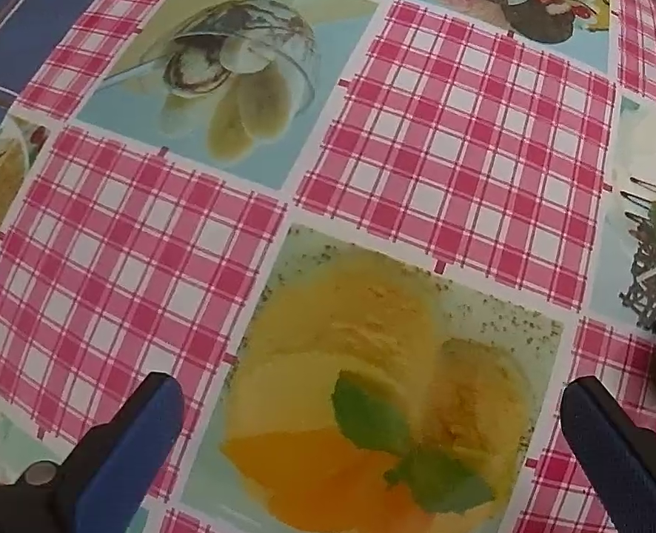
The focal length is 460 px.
| the spot at pixel (70, 133) z-depth (centimetres) | 18.2 |
| line length the spot at pixel (203, 364) to the spot at pixel (152, 248) (centimetres) | 4.9 |
| the spot at pixel (152, 248) depth value (centimetres) | 16.8 |
| the spot at pixel (393, 522) distance from lens (centimetres) | 14.1 |
| lens-to-spot at pixel (203, 364) distance (centimetres) | 15.6 |
| camera range to the spot at pixel (69, 335) (centimetres) | 15.9 |
| the spot at pixel (654, 286) observed depth (centimetres) | 16.0 |
